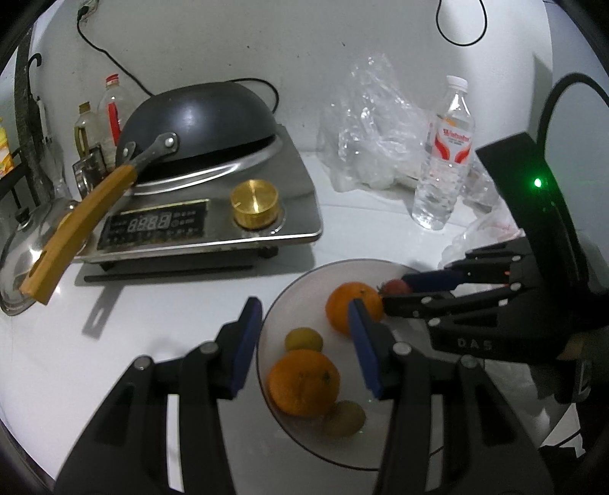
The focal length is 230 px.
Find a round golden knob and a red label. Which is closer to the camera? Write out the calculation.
Round golden knob: at (256, 204), depth ≈ 17.6 cm
Red label: at (445, 152), depth ≈ 24.2 cm
Depths: 17.6 < 24.2
Closer to the camera: round golden knob
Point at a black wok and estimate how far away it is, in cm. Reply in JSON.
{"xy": [198, 122], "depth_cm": 25.2}
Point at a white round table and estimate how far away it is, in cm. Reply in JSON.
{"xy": [160, 305], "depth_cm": 20.3}
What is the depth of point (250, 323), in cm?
9.8
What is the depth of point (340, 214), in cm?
33.6
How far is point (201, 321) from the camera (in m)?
0.194
